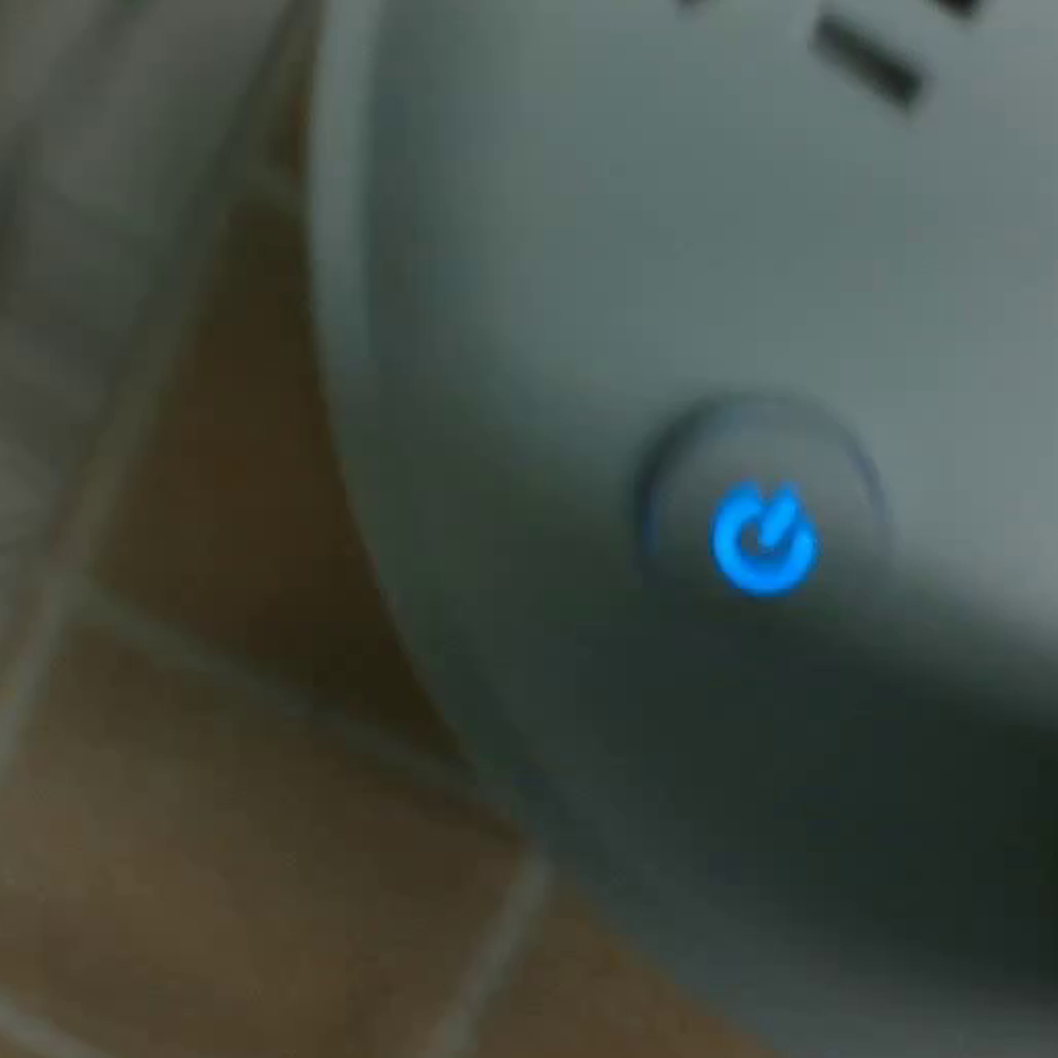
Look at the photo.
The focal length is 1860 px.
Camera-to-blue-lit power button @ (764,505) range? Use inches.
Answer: 4.8 inches
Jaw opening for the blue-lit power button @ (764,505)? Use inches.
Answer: 0.6 inches
